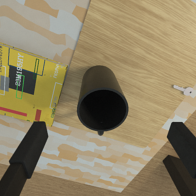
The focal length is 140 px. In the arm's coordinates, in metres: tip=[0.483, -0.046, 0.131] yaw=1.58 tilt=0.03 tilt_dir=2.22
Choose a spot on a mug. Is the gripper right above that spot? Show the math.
Mug: at (101, 102)
Going straight down, the gripper lands at: (99, 70)
Error right in the image ≈ 0.004 m
Error up in the image ≈ -0.055 m
Image right, in the arm's axes = (cos(yaw), sin(yaw)) = (cos(1.58), sin(1.58)) = (-0.009, 1.000)
Image up, in the arm's axes = (-sin(yaw), cos(yaw)) = (-1.000, -0.009)
Move = error right × image right + error up × image up = 0.004 × (-0.009, 1.000) + (-0.055) × (-1.000, -0.009) = (0.055, 0.004) m
Goal = tip + move = (0.483, -0.046) + (0.055, 0.004) = (0.538, -0.042) m
Distance to move = √(0.055² + 0.004²) = 0.055 m
Lined up (within 0.02 m)? 0.055 ≥ 0.02, so no
